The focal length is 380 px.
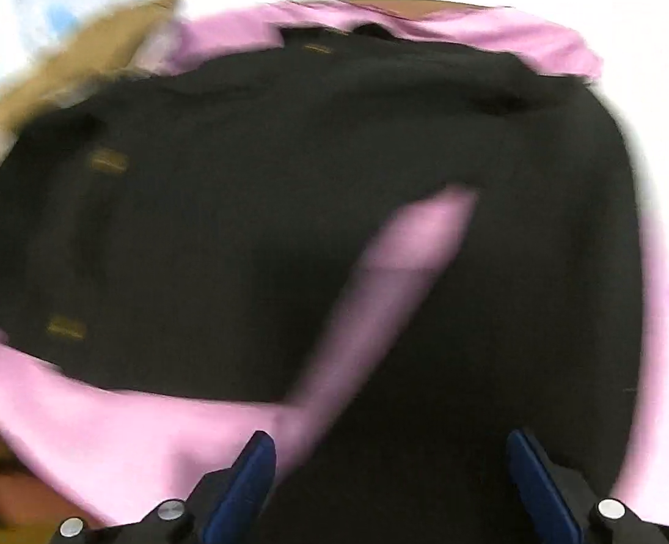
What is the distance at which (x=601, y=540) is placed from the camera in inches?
1.91

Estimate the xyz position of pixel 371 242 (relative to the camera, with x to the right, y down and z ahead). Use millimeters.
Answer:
(15, -12, 153)

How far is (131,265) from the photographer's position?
0.566 feet

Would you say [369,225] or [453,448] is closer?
[453,448]

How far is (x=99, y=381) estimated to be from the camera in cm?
14.1

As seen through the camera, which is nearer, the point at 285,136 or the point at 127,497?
the point at 127,497

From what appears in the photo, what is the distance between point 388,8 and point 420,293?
0.47 metres

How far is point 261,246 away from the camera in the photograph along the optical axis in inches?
6.37

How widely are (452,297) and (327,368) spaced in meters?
0.05

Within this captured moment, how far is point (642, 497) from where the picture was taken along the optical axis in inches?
3.37

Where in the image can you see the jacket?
(264, 221)

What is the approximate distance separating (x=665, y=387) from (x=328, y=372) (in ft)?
0.50

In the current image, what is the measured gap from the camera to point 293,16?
1.425 ft

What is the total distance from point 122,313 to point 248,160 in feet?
0.33

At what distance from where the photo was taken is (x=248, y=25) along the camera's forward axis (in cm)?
48.4

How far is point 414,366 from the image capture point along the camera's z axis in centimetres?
12.4

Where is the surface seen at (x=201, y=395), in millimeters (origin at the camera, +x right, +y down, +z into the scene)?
(-53, 45, 133)
